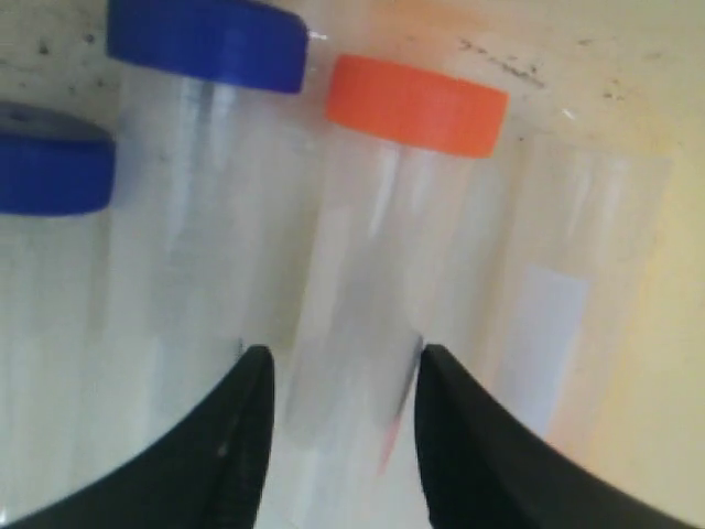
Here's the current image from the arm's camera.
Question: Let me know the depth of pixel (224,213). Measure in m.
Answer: About 0.115 metres

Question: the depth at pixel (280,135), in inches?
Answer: About 4.6 inches

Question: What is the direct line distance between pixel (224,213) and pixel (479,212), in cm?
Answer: About 6.2 centimetres

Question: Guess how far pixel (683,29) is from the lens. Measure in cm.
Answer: About 12.7 centimetres

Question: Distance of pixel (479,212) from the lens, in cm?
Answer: About 13.4 centimetres

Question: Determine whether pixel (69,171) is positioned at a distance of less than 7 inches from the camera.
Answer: Yes

